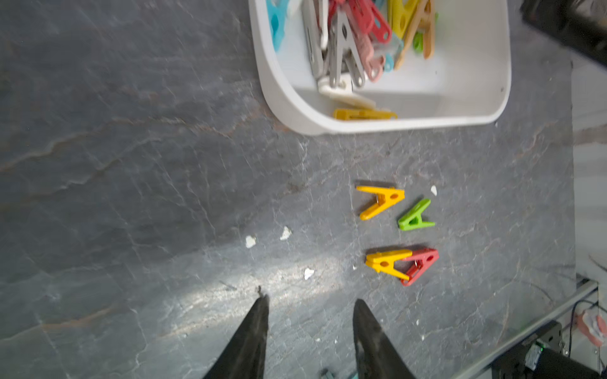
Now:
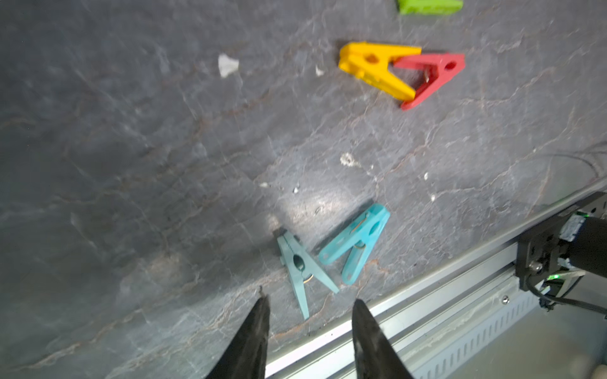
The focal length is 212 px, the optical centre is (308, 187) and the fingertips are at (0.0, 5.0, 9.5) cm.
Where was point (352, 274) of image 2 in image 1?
out of view
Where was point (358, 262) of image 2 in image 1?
out of view
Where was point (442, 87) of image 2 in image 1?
[426, 269]
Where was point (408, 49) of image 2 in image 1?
[404, 254]
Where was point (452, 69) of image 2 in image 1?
[431, 259]
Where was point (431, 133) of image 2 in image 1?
[419, 293]
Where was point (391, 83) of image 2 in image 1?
[396, 274]
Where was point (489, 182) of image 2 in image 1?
[463, 321]
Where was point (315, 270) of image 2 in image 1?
out of view
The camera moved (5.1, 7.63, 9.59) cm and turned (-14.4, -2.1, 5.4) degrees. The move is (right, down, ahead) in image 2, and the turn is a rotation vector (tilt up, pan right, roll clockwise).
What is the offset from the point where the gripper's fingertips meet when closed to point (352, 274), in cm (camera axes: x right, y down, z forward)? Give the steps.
Match in image 1: out of view, so can't triangulate
Depth by eye ≈ 14.5 cm
Right of the camera ≈ 3.0 cm
Down from the camera ≈ 5.6 cm
From the fingertips = (right, down, depth) - fingertips = (3.0, 5.6, 14.5) - (0.0, 5.0, 9.5) = (3.0, 0.6, 5.0) cm
Would the fingertips close on that exact spot? no
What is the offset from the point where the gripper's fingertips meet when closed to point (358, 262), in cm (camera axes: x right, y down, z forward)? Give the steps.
Match in image 1: out of view, so can't triangulate
Depth by eye ≈ 14.4 cm
Right of the camera ≈ 3.4 cm
Down from the camera ≈ 4.8 cm
From the fingertips = (right, down, depth) - fingertips = (3.4, 4.8, 14.4) - (0.0, 5.0, 9.5) = (3.4, -0.2, 4.9) cm
Would the fingertips close on that exact spot? no
